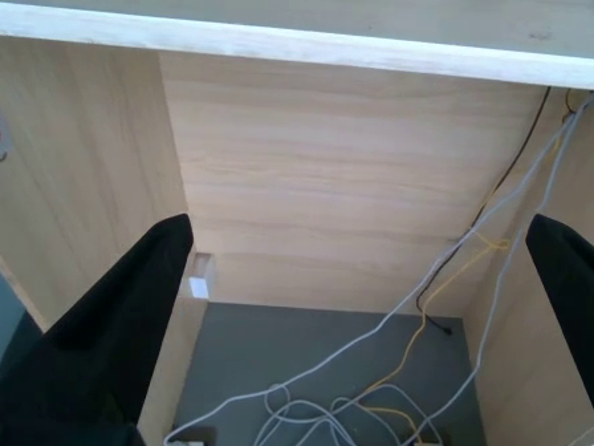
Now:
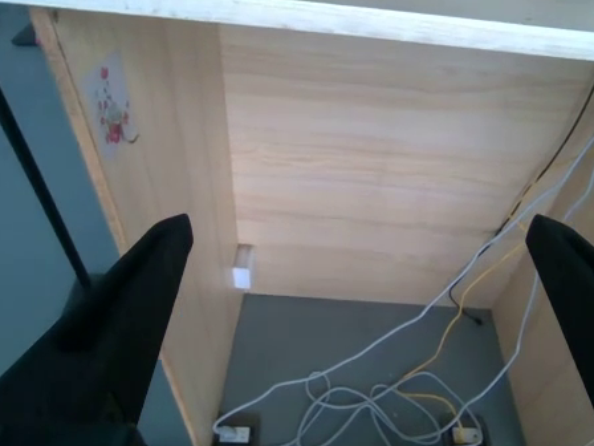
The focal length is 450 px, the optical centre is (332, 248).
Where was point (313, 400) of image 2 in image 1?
[271, 413]
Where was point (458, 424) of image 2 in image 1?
[417, 439]
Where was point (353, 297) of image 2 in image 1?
[318, 307]
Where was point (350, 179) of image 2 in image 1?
[303, 188]
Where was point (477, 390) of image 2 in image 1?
[442, 403]
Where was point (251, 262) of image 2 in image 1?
[209, 271]
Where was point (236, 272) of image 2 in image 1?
[192, 282]
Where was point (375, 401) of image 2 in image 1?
[335, 415]
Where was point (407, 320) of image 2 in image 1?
[370, 330]
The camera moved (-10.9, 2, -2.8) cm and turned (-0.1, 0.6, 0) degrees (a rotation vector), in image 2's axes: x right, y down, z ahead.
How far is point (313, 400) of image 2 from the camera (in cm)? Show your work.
Same point in image 1: (271, 413)
Lens distortion: small
Corrected for the turn = (271, 413) rotated by (0.1, -0.6, 0) degrees = (266, 412)
Shift in x = 266 - 313 = -47 px
Pixels from centre = 266 - 332 = -66 px
Depth = (focal length * move right - pixels from centre * move ahead) / shift = (450 * (-10.9) - (-66) * (-2.8)) / (-47) = (-4905 - 184.8) / (-47) = -5089.8 / (-47) = 108.3 cm
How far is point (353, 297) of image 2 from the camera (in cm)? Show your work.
Same point in image 1: (318, 307)
Lens distortion: small
Corrected for the turn = (318, 307) rotated by (0.1, -0.6, 0) degrees = (313, 306)
Shift in x = 313 - 353 = -40 px
Pixels from centre = 313 - 332 = -19 px
Depth = (focal length * move right - pixels from centre * move ahead) / shift = (450 * (-10.9) - (-19) * (-2.8)) / (-40) = (-4905 - 53.2) / (-40) = -4958.2 / (-40) = 124.0 cm
